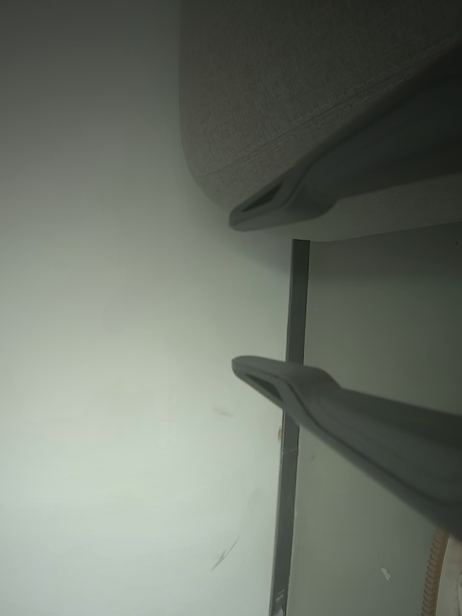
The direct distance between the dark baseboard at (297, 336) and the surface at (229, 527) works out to 351 millimetres.
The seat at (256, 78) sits 224 millimetres from the camera.
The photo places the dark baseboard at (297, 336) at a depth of 591 millimetres.
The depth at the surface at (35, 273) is 355 millimetres.
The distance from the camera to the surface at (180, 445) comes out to 472 millimetres.
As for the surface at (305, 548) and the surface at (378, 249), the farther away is the surface at (305, 548).
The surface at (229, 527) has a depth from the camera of 536 millimetres.
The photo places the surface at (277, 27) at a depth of 199 millimetres.
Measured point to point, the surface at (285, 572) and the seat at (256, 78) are 781 millimetres apart.
